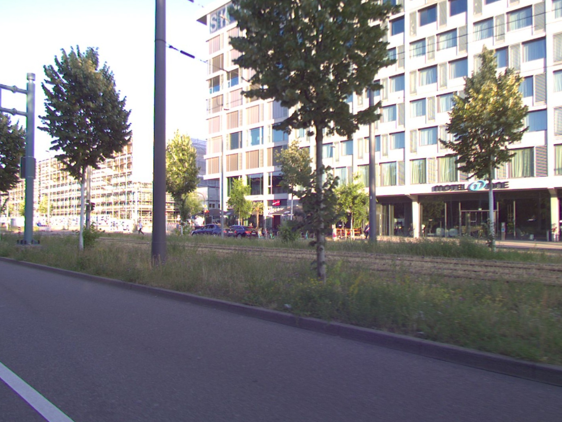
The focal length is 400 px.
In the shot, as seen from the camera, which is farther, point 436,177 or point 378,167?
point 378,167

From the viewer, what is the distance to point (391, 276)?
29.2 ft

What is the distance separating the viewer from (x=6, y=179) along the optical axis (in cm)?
1953

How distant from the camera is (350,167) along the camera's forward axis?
43.2 m

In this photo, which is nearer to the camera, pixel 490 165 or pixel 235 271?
pixel 235 271

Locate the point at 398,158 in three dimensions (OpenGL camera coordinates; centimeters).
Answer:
(1159, 504, -3952)

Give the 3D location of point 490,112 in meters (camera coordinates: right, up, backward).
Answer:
(7.55, 3.43, -14.53)

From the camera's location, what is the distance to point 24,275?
34.4 ft

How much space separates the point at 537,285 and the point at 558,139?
98.3 ft

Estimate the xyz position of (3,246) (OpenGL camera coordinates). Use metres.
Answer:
(-12.11, -1.52, -17.02)

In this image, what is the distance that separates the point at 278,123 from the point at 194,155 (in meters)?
23.0

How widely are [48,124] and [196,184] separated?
15.7m

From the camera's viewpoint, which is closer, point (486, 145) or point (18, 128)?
point (486, 145)

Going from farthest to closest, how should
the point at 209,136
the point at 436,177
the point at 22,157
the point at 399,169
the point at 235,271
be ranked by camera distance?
the point at 209,136 > the point at 399,169 > the point at 436,177 > the point at 22,157 > the point at 235,271

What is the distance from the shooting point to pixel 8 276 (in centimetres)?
1040

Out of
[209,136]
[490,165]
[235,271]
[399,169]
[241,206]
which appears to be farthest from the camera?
[209,136]

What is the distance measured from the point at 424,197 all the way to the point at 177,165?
2478cm

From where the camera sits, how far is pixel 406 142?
39.0 m

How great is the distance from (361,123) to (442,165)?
32921 mm

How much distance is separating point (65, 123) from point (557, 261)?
16385 millimetres

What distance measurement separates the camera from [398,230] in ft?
51.9

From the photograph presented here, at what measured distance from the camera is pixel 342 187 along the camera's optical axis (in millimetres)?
35503

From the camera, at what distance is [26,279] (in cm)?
978
